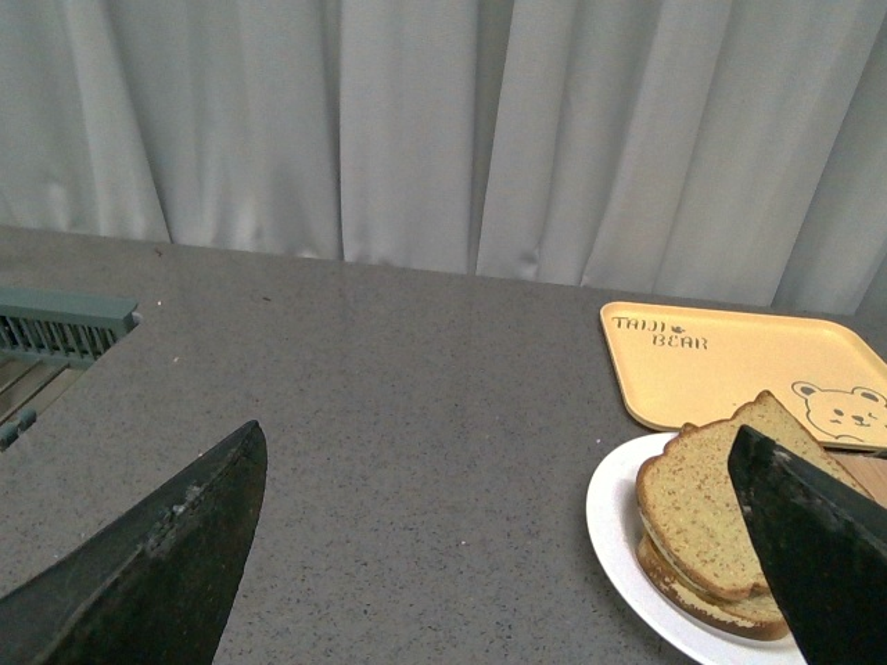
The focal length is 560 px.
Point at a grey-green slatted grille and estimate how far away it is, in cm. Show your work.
Pixel: (63, 326)
Edge pixels: (62, 363), (70, 293)
Size in pixels = √((70 − 62)² + (363 − 293)²) = 70 px
Real size ≈ 8.7 cm
Distance from the camera = focal length × real size / size in pixels = 560 × 8.7 / 70 = 69.6 cm
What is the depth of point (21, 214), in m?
0.80
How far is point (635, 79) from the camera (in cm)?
59.0
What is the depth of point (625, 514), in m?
0.41
